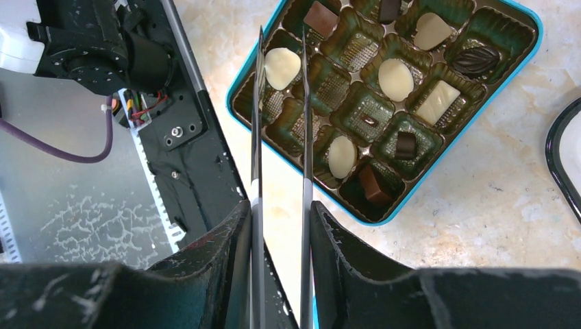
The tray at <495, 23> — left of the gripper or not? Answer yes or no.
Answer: No
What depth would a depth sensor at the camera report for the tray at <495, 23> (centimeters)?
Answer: About 20.6 cm
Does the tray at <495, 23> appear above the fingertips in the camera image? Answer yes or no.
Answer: Yes
